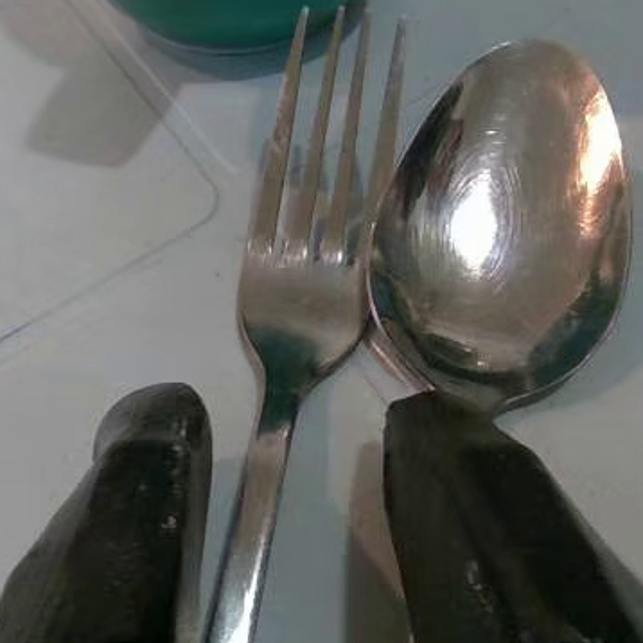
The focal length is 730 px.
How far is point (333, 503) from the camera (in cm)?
10.6
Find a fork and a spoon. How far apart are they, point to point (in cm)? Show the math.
Fork: pixel (299, 293), depth ≈ 12.3 cm
Spoon: pixel (505, 220), depth ≈ 11.8 cm
Offset in the image plane ≈ 3.5 cm
Depth offset = 12.3 − 11.8 = 0.5 cm
Total distance = √(offset in the image plane² + depth offset²) = √(3.5² + 0.5²) = 3.5 cm
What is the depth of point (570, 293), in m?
0.116
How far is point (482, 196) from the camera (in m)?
0.119
